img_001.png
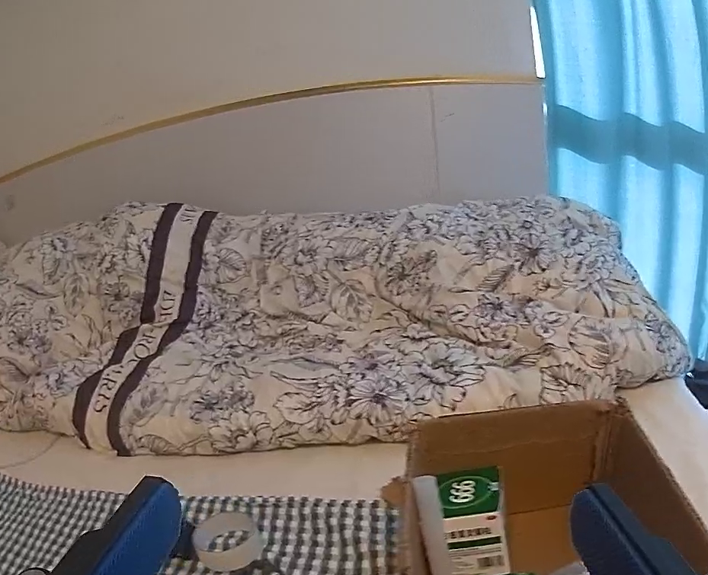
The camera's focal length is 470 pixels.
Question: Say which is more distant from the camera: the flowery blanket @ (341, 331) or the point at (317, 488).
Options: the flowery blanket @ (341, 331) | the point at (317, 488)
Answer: the flowery blanket @ (341, 331)

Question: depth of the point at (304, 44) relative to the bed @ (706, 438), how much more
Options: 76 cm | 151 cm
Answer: 76 cm

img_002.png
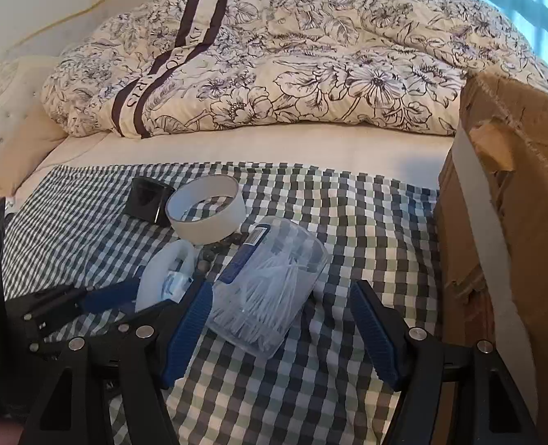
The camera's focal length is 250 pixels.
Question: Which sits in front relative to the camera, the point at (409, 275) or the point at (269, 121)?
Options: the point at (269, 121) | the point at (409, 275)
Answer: the point at (409, 275)

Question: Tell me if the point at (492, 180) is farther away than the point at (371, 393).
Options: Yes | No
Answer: No

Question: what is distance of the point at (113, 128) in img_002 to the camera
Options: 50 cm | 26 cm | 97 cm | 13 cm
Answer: 50 cm

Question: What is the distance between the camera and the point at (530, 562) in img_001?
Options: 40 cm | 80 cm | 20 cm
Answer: 40 cm

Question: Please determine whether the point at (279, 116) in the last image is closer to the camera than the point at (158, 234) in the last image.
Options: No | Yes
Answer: No

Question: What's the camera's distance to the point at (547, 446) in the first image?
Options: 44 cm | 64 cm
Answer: 44 cm

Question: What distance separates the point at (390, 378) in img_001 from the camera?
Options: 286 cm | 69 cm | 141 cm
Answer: 69 cm

